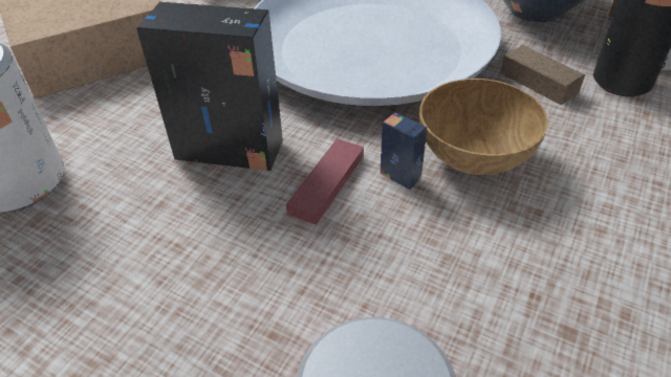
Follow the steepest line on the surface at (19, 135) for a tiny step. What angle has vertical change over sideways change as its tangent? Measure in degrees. ~90 deg
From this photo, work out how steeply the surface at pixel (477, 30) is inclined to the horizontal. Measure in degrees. ~30 deg
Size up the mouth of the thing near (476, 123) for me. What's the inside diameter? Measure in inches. ~3.6 in
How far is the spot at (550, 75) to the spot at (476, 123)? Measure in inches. ~3.6 in
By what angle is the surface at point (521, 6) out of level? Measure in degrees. ~53 deg
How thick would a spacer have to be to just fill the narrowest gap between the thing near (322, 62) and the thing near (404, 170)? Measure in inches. ~1.9 in
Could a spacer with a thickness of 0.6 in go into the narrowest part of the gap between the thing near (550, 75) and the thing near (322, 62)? Nope
